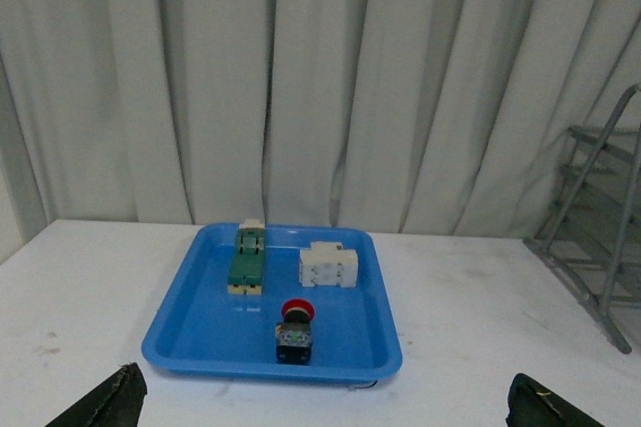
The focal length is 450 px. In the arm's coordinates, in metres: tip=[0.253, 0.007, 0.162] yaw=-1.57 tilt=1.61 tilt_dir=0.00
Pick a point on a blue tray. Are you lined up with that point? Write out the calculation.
Blue tray: at (208, 331)
Going straight down, the gripper lands: below the image
Error right in the image ≈ -0.082 m
Error up in the image ≈ 0.360 m
Image right, in the arm's axes = (cos(yaw), sin(yaw)) = (cos(-1.57), sin(-1.57)) = (0.001, -1.000)
Image up, in the arm's axes = (-sin(yaw), cos(yaw)) = (1.000, 0.001)
Move = error right × image right + error up × image up = -0.082 × (0.001, -1.000) + 0.360 × (1.000, 0.001) = (0.360, 0.082) m
New position = tip + move = (0.253, 0.007) + (0.360, 0.082) = (0.613, 0.089) m
Distance to move = √(0.360² + 0.082²) = 0.369 m
Lined up (within 0.02 m)? 0.369 ≥ 0.02, so no
